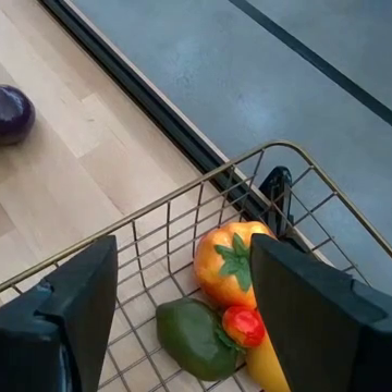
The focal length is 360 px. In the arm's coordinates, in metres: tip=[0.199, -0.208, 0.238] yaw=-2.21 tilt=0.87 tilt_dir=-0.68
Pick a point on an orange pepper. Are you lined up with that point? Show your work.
Orange pepper: at (234, 267)
Where the gripper would land if it went straight down: (147, 349)
Gap right in the picture ≈ 0.070 m
Gap up in the picture ≈ 0.057 m
Picture right, in the arm's axes = (cos(yaw), sin(yaw)) = (cos(-2.21), sin(-2.21)) = (-0.597, -0.803)
Picture up, in the arm's axes = (-sin(yaw), cos(yaw)) = (0.803, -0.597)
Move = gap right · picture right + gap up · picture up = 0.070 · (-0.597, -0.803) + 0.057 · (0.803, -0.597) = (0.004, -0.090) m
Goal = tip + move = (0.199, -0.208) + (0.004, -0.090) = (0.203, -0.298) m
Length of the move = √(0.004² + (-0.090)²) = 0.090 m
Lined up (within 0.02 m)? 0.090 ≥ 0.02, so no
